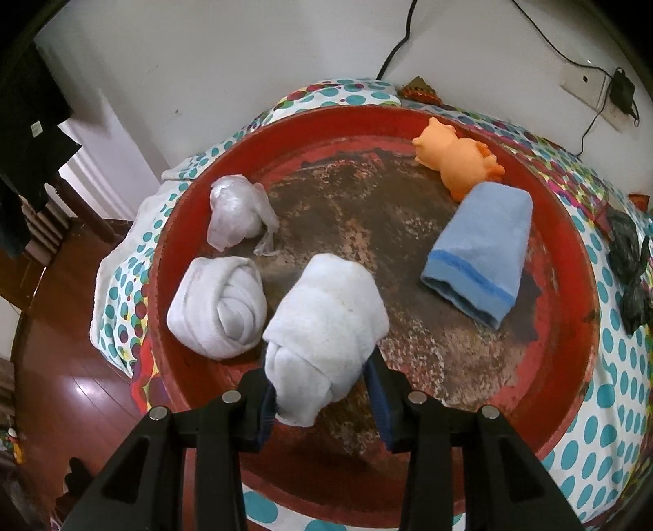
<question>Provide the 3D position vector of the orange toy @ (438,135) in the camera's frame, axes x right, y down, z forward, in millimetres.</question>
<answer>99, -125, 170</answer>
